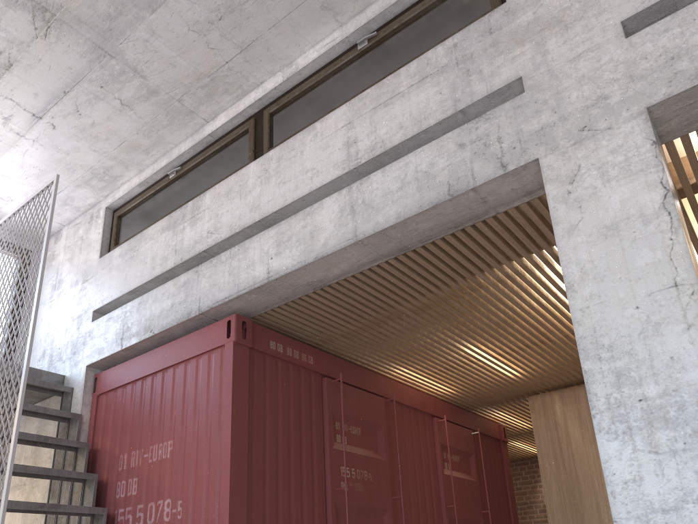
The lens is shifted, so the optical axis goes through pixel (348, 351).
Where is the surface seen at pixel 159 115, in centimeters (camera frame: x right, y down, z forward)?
(-164, -205, 520)

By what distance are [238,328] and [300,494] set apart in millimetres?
1357

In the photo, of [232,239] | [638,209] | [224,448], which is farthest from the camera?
[232,239]

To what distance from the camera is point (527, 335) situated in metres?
5.38

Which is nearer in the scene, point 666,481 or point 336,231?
point 666,481

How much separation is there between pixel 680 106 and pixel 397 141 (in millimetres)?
1592

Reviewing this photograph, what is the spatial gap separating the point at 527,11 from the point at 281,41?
1971 mm

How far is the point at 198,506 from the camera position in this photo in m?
4.20

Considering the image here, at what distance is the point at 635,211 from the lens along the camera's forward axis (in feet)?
8.88

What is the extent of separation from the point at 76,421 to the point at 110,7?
3.34 m

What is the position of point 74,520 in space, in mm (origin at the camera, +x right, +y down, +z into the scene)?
(-2262, 1390, 4928)

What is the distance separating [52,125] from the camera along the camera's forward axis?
17.2ft

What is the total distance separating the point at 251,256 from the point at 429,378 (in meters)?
2.67

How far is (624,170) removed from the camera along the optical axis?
279 cm

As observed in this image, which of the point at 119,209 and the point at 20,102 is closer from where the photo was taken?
the point at 20,102

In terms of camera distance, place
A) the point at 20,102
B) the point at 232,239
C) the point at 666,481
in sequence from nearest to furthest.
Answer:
1. the point at 666,481
2. the point at 232,239
3. the point at 20,102

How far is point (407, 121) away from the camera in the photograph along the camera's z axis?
377cm

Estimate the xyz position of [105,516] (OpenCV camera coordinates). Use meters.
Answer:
(-1.90, 1.28, 4.67)

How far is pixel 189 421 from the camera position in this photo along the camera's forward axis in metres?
4.52

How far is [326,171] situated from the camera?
4125 mm

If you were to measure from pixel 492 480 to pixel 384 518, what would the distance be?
256 cm

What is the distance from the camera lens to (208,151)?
17.4 feet

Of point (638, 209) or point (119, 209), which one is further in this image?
point (119, 209)
